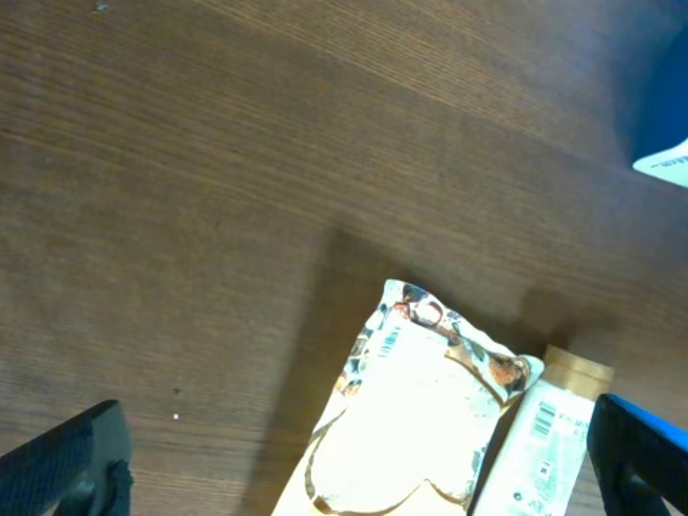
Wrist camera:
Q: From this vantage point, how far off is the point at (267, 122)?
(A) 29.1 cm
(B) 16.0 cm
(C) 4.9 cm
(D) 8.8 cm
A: (A)
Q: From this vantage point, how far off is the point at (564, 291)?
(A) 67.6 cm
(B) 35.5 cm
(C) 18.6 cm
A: (B)
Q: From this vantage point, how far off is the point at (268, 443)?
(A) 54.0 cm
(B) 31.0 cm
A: (B)
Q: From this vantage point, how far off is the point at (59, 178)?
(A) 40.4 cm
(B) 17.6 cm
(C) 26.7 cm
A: (C)
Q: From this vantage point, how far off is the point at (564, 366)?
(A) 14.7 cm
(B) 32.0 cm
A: (B)
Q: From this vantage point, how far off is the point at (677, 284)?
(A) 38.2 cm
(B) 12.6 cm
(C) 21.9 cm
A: (A)
